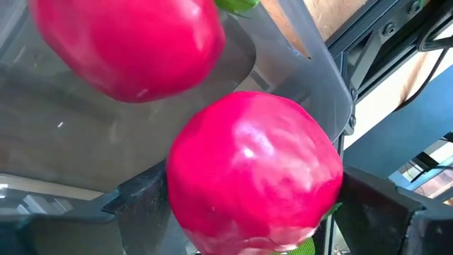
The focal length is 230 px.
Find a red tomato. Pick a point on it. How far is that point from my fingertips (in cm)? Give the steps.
Where the fingertips would meet: pixel (252, 167), depth ≈ 10.9 cm
Red tomato: pixel (140, 46), depth ≈ 6.5 cm
Ahead = object depth - fingertip depth = 6.5 - 10.9 = -4.4 cm
Right of the fingertips ≈ -3.6 cm
Down from the fingertips ≈ -4.2 cm
Distance = √(ahead² + right² + down²) = √((-4.4)² + (-3.6)² + (-4.2)²) = 7.1 cm
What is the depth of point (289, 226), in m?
0.074
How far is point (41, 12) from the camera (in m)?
0.062
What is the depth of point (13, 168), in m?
0.155
